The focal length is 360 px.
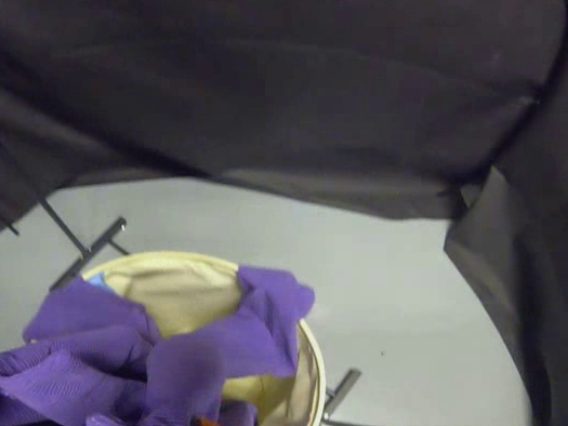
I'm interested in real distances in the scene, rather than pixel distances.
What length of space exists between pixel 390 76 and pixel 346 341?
74.8 cm

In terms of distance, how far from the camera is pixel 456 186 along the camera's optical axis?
1.081 m

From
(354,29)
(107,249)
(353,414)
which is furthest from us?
(107,249)

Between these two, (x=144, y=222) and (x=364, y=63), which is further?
(x=144, y=222)

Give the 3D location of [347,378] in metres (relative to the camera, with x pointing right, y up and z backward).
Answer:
(0.193, -0.468, -0.802)

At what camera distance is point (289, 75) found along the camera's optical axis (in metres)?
0.718

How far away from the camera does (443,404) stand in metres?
0.778

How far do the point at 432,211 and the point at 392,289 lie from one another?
1.155 feet

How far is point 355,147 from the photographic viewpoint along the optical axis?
93.8 centimetres

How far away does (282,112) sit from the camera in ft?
2.682

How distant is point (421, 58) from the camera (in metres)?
0.658

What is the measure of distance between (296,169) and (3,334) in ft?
3.439

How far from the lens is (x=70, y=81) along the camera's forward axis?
2.112 feet

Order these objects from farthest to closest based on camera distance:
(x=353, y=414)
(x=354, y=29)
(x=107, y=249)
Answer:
(x=107, y=249), (x=353, y=414), (x=354, y=29)

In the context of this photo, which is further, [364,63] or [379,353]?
[379,353]

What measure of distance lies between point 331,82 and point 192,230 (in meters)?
0.617

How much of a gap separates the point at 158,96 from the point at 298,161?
42.8cm

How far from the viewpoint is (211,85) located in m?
0.728

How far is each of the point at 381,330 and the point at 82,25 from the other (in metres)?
1.105

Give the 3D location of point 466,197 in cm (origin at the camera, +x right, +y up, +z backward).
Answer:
(62.5, 8.6, -105.9)

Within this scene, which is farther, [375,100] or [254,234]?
[254,234]

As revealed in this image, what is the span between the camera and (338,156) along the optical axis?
3.186 feet

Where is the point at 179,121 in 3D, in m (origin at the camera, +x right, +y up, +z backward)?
(-0.244, 0.265, -0.813)
